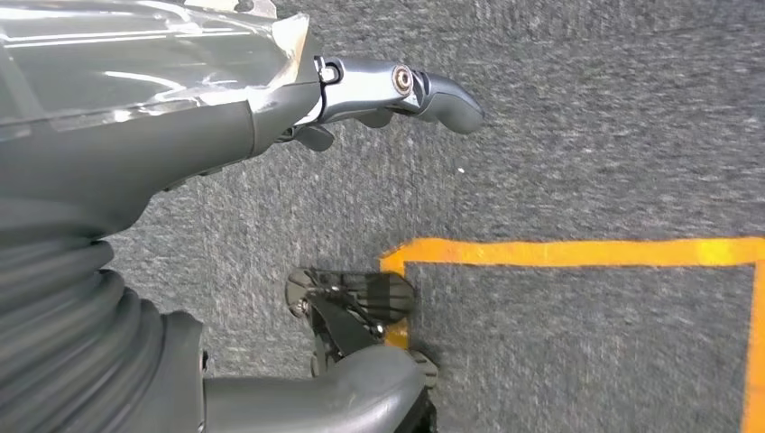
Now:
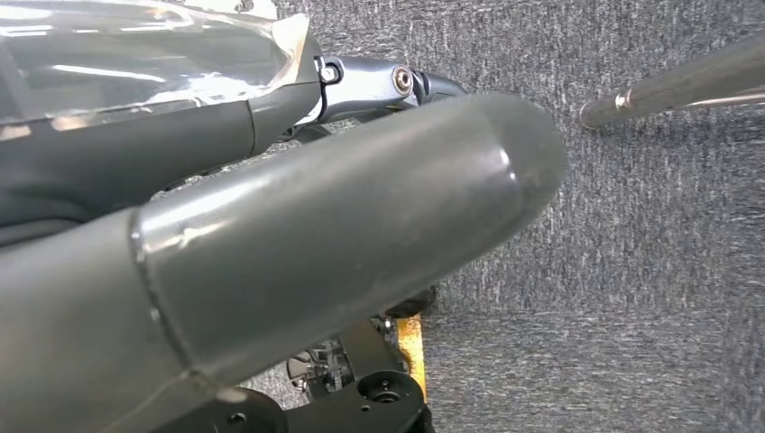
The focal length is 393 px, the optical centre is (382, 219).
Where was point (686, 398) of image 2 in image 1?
out of view
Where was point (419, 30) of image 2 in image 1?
out of view
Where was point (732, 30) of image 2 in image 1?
out of view
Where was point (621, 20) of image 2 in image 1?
out of view
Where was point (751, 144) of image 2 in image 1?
out of view
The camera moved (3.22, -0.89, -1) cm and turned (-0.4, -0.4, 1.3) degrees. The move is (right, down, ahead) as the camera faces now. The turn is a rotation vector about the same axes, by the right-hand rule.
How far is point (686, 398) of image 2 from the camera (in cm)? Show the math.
Same point in image 1: out of view, so can't triangulate
Estimated depth ~ 9.8 cm
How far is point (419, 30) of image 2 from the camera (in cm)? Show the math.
Same point in image 1: out of view, so can't triangulate
Estimated depth ~ 9.2 cm
